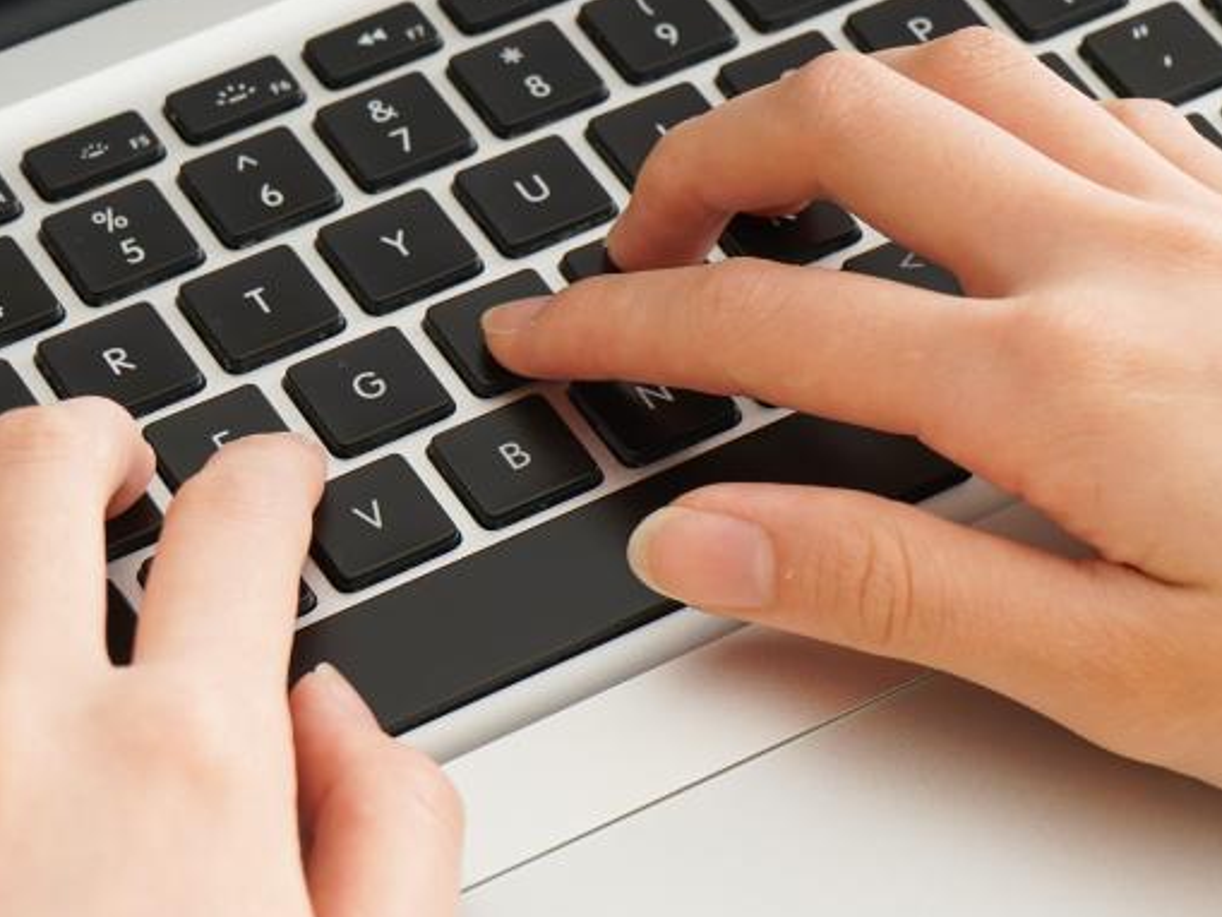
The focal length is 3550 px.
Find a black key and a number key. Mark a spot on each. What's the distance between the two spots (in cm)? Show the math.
Black key: pixel (574, 574), depth ≈ 42.7 cm
Number key: pixel (258, 188), depth ≈ 45.5 cm
Difference in the image plane ≈ 6.6 cm
Depth difference = 45.5 - 42.7 = 2.8 cm
Distance = √(difference in the image plane² + depth difference²) = √(6.6² + 2.8²) = 7.2 cm
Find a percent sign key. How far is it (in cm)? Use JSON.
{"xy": [121, 243], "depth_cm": 44.9}
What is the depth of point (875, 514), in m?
0.41
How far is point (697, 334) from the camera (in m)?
0.43
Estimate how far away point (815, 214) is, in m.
0.46
